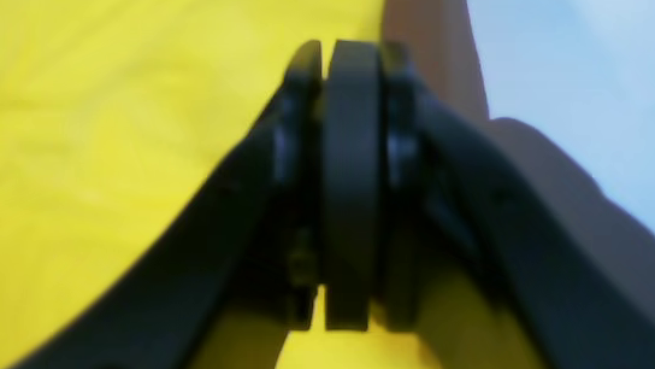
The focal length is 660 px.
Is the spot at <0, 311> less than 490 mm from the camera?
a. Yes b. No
a
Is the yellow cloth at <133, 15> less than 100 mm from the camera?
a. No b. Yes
a
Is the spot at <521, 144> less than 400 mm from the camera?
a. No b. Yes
b
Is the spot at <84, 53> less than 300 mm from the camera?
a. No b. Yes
b
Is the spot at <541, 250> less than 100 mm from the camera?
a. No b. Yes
b
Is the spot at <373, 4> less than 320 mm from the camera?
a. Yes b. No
a
